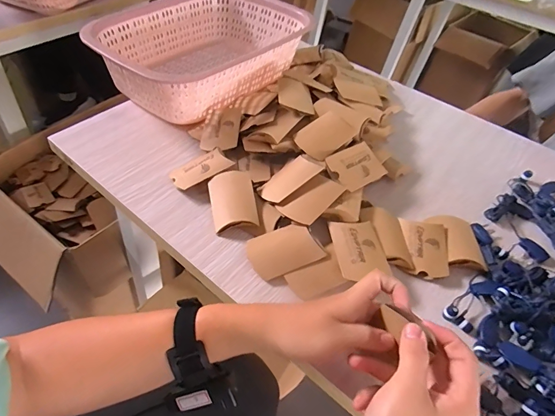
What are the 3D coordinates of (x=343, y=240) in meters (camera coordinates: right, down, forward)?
(0.075, 0.038, 0.457)

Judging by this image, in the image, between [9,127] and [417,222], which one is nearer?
[417,222]

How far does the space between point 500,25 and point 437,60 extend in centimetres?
27.6

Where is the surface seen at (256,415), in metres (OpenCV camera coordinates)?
(-0.028, 0.262, 0.477)

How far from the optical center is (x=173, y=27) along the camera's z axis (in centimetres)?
72.8

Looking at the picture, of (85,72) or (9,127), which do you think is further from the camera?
(85,72)

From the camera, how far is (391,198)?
21.83 inches

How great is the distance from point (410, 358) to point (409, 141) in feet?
1.42

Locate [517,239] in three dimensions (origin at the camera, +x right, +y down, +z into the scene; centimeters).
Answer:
(30.7, 4.0, 53.1)

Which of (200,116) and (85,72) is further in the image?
(85,72)

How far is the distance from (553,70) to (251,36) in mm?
611

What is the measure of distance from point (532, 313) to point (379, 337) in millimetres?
195

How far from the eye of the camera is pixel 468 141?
2.252 feet

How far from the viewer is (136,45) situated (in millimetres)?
685

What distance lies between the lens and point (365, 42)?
2.24 meters

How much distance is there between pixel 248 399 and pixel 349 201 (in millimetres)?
280

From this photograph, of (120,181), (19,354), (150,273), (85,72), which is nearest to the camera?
(19,354)

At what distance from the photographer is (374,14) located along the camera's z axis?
7.123ft

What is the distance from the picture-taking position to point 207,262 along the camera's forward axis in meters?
0.44

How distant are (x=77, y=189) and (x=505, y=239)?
862mm

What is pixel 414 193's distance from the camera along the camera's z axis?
1.868 feet

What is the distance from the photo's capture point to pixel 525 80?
2.822 feet

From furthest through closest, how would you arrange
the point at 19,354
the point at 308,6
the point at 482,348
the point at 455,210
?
the point at 308,6
the point at 455,210
the point at 482,348
the point at 19,354
